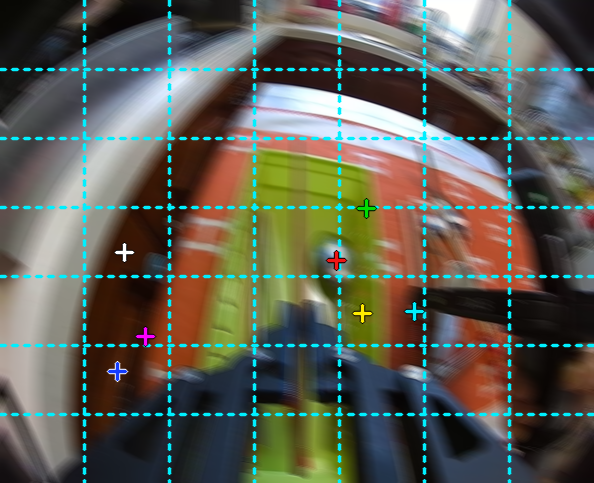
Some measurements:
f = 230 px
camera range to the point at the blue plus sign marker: 166 mm.
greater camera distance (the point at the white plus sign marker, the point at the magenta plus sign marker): The point at the magenta plus sign marker.
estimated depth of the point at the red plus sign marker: 199 mm.
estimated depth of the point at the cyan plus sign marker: 202 mm.
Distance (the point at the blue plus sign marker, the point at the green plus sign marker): 312 mm.
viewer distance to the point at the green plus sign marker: 204 mm.
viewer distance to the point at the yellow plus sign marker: 173 mm.
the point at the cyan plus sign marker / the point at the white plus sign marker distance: 298 mm.
